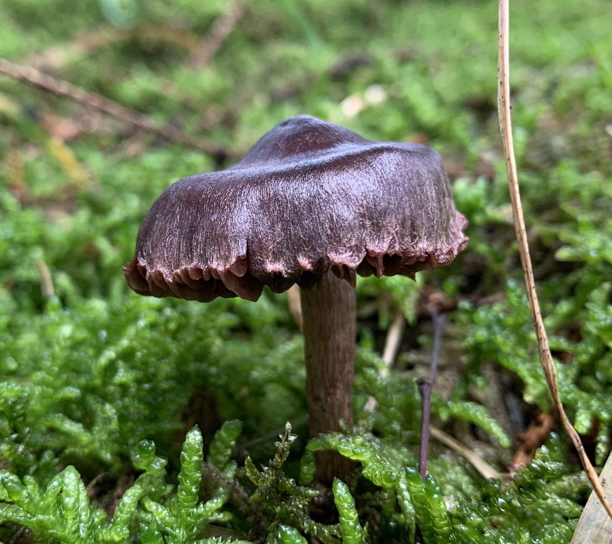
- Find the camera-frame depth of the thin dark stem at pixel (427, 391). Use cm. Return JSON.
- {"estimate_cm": 8.7}
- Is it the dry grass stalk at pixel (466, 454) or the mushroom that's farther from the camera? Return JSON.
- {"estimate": "dry grass stalk"}
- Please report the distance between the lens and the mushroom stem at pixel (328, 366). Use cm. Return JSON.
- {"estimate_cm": 8.4}
